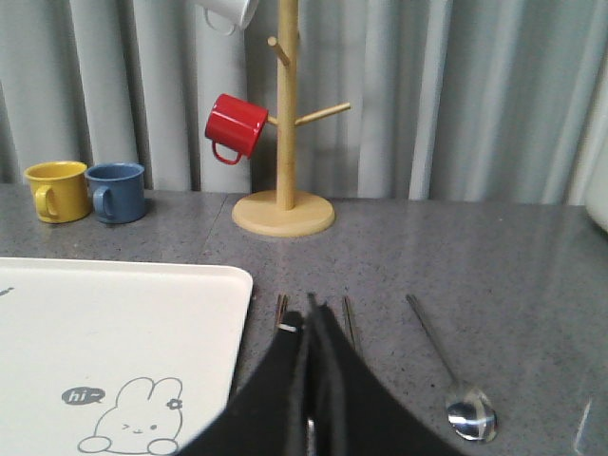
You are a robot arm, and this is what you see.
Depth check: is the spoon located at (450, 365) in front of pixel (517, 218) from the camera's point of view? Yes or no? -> Yes.
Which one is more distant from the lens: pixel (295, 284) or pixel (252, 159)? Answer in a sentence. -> Measured from the camera, the farther of pixel (295, 284) and pixel (252, 159) is pixel (252, 159).
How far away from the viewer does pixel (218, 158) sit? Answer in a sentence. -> From the lens, pixel (218, 158) is about 25.3 in away.
